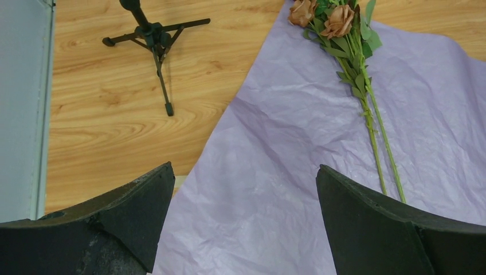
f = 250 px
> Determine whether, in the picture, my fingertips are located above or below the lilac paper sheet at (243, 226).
Above
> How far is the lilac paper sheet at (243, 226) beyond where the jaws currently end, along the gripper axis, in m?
0.028 m
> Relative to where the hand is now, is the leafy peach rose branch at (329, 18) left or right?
Right
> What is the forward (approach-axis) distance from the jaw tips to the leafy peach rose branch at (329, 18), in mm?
294 mm
